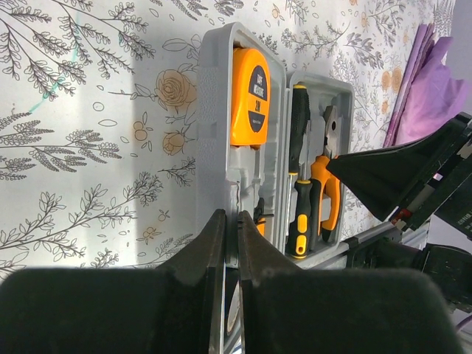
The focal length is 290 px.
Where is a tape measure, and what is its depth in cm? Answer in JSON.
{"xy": [251, 75], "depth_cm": 16.4}
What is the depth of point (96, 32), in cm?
17.0
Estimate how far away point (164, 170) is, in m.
0.21
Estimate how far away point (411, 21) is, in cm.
45.6
